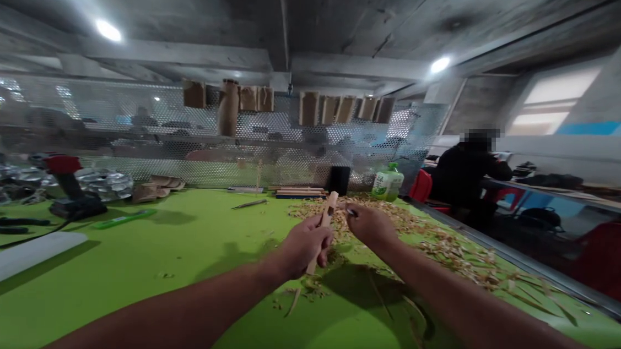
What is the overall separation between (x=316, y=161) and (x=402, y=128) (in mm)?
700

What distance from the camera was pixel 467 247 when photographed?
45.4 centimetres

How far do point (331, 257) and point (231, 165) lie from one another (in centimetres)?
99.7

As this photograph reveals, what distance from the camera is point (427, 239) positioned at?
48.4 cm

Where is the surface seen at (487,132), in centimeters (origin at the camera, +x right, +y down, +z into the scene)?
(157.9, -48.7, 177.0)

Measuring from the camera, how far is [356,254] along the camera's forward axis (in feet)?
1.258

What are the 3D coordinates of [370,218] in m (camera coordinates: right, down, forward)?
(0.112, 0.110, 0.334)

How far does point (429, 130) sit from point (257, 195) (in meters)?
0.784

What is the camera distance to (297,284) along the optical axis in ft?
0.929

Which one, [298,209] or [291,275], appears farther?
[298,209]

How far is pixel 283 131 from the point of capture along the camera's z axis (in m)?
3.342

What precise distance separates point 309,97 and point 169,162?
0.985 metres

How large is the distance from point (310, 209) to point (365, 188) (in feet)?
1.280

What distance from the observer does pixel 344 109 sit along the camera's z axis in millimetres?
684

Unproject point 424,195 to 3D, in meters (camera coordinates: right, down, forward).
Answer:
(1.030, 0.261, 1.691)

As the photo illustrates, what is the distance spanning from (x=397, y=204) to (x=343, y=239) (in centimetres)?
38.0

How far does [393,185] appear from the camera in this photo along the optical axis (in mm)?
729

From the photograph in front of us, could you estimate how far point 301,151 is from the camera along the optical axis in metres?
1.518

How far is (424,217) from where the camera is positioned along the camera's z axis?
62.9cm
